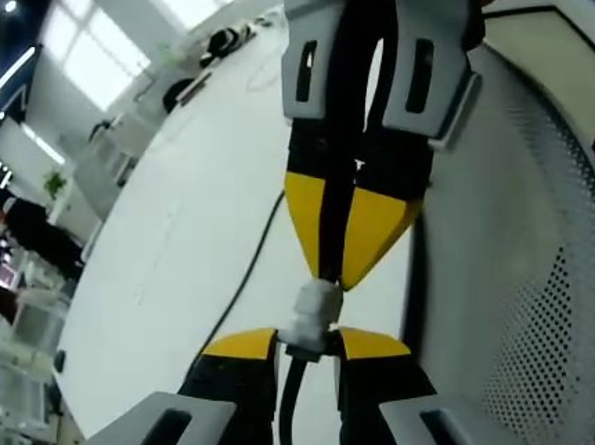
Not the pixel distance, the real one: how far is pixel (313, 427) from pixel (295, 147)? 323 millimeters
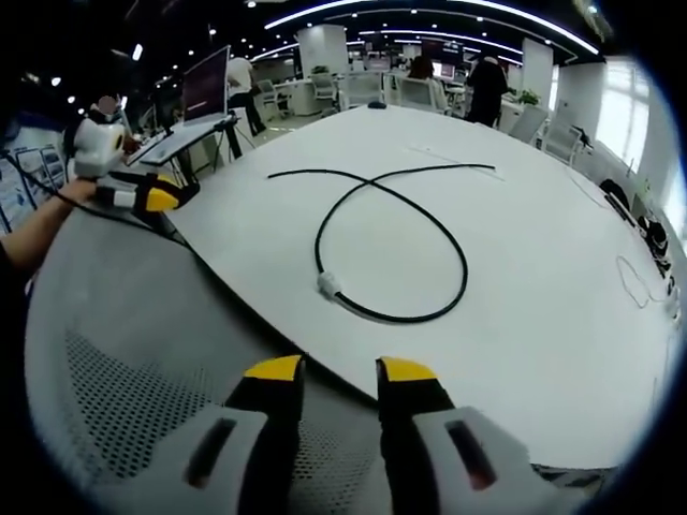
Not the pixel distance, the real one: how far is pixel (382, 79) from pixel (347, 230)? 3443 millimeters
